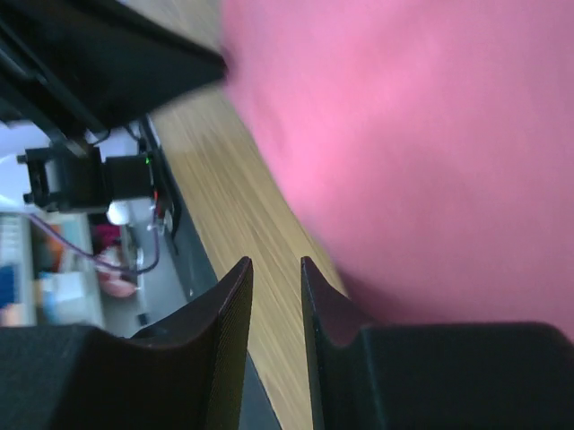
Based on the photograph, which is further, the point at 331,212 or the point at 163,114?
the point at 163,114

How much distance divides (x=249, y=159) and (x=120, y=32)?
0.339 feet

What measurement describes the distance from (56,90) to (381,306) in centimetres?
19.6

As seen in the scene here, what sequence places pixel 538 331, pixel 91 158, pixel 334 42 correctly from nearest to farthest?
pixel 538 331 → pixel 334 42 → pixel 91 158

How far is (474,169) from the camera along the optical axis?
0.350 feet

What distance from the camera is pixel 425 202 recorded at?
124mm

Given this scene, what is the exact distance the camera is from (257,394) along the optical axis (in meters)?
0.30

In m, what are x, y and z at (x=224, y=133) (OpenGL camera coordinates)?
(-0.050, 0.065, -0.274)

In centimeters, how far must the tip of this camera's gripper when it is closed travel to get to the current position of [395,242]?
5.0

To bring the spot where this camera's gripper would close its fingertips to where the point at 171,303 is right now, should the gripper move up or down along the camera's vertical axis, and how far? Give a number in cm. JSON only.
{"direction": "down", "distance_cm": 11.8}

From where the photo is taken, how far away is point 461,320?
122 millimetres

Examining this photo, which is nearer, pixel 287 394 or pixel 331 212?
pixel 331 212

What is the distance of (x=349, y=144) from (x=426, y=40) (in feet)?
0.16

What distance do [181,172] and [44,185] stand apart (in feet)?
0.52

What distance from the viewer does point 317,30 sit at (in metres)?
0.15

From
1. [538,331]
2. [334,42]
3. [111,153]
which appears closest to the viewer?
[538,331]

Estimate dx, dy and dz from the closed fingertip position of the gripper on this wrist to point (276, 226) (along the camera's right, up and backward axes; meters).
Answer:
(-0.002, 0.014, -0.075)

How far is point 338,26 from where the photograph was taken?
0.462ft

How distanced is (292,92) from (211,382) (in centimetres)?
13.9

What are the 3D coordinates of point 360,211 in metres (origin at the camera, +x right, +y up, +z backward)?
(0.031, 0.002, -0.152)

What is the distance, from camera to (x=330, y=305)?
0.09 metres

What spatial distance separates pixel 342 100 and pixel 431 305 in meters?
0.09

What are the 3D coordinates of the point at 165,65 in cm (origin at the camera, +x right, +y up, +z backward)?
(-6.9, 8.4, -19.5)

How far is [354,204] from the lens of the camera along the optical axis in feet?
0.51

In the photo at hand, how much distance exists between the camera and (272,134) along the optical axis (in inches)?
7.67

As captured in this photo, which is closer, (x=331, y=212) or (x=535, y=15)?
(x=535, y=15)

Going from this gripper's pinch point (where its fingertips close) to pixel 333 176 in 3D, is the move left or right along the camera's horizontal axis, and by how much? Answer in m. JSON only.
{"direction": "right", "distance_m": 0.026}
